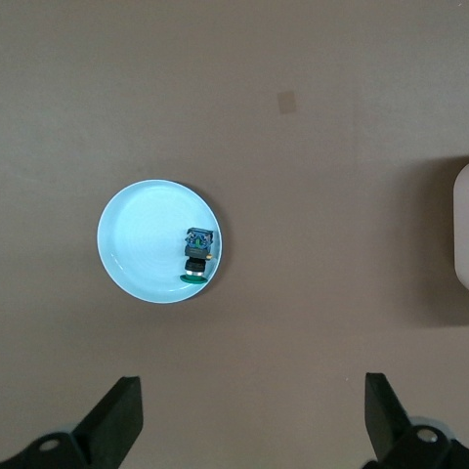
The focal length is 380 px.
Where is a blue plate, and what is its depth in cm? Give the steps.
Location: (129, 244)
Edge pixels: (97, 241), (222, 241)
Apparent span = 222 − 97 = 125 px
Physical span ≈ 18.6 cm
Depth = focal length × physical span ÷ apparent span = 380 × 18.6 ÷ 125 = 56.5 cm
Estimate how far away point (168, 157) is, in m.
0.549
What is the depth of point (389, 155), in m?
0.539
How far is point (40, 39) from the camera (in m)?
0.527
